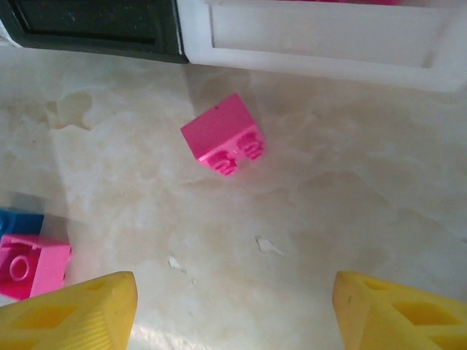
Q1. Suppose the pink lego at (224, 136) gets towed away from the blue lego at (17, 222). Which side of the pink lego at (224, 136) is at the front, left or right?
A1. Right

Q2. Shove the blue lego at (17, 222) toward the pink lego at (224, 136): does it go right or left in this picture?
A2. Right

